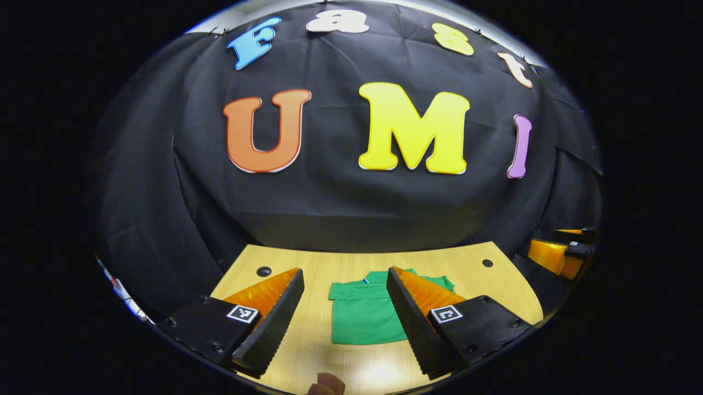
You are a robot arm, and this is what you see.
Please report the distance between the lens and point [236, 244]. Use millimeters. 594 mm.
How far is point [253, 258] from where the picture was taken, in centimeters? 53.1 cm.
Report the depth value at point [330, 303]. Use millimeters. 387 mm.
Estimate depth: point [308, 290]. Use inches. 16.8 in.
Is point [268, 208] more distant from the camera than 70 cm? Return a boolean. False
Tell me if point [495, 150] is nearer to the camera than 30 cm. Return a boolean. False
